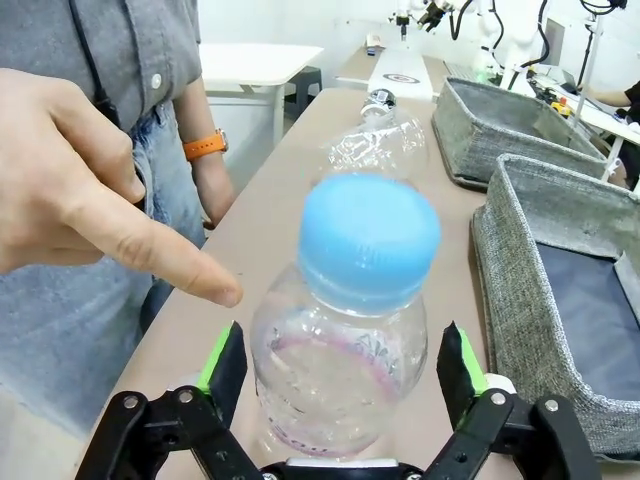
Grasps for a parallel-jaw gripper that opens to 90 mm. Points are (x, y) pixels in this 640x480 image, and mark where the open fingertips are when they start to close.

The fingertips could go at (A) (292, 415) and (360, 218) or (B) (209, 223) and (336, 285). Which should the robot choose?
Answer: A

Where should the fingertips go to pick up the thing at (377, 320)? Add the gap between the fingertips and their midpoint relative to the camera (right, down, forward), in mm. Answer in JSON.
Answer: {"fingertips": [[272, 276], [439, 339]], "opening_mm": 48, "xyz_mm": [7, 16, 95]}

